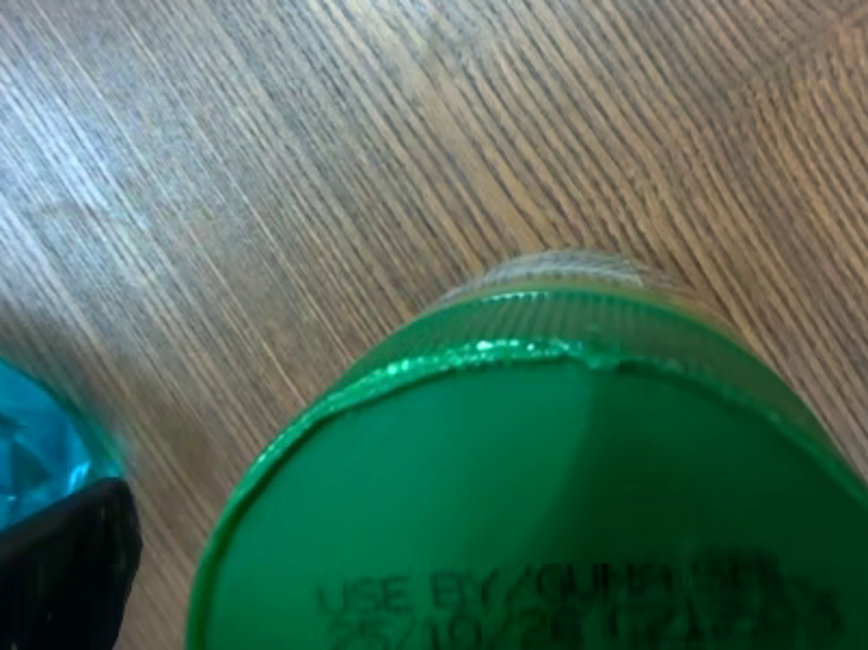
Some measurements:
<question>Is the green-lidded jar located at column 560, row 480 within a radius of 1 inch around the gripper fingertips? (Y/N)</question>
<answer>N</answer>
